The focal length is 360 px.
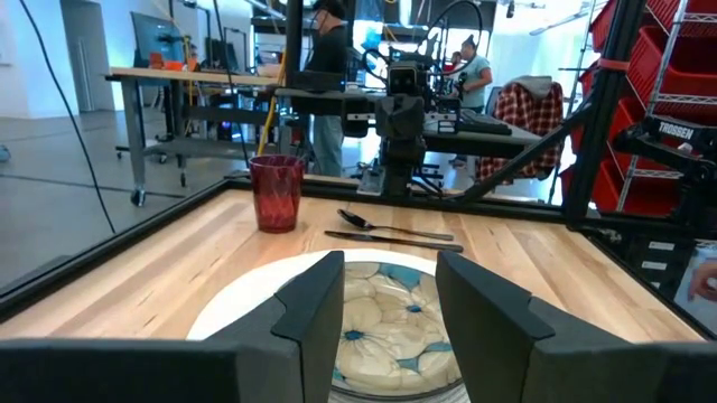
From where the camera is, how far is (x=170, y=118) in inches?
134.39

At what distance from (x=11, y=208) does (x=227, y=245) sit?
10.123 feet

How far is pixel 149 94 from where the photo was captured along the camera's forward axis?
13.810 ft

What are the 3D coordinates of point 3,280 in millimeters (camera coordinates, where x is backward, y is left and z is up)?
(-1796, 1786, -380)

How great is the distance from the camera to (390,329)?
0.36 metres

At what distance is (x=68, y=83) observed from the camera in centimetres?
508.1

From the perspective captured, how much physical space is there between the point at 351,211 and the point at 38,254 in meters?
2.25

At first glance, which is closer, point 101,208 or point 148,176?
point 101,208

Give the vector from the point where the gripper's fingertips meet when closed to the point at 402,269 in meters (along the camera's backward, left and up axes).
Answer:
(-0.343, -0.041, -0.062)

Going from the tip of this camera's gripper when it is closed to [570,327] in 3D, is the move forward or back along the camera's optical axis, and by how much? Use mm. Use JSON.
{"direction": "back", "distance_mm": 48}

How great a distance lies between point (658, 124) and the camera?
2.268ft

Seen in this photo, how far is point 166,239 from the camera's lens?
55.2 cm

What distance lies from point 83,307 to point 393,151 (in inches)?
21.62

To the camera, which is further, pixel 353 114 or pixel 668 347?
pixel 353 114

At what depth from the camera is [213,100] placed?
3.45m

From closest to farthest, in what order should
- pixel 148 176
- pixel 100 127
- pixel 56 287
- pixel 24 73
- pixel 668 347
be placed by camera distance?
pixel 668 347 < pixel 56 287 < pixel 148 176 < pixel 24 73 < pixel 100 127

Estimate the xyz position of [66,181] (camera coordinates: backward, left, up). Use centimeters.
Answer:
(-313.7, 258.0, 19.8)

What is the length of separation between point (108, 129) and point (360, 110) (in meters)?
5.87

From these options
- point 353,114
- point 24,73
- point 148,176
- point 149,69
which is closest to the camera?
point 353,114

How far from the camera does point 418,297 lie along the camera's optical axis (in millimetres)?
418

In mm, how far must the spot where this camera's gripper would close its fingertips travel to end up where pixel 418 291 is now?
332

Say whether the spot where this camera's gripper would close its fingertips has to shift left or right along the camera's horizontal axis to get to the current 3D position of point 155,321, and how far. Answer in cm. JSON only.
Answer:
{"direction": "left", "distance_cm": 22.3}

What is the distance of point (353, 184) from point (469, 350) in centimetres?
77.3

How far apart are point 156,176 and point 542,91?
11.219 feet

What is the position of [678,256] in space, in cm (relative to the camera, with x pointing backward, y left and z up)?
(-68.4, -60.4, -10.0)

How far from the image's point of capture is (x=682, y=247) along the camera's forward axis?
0.68m

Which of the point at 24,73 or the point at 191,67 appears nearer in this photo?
the point at 191,67
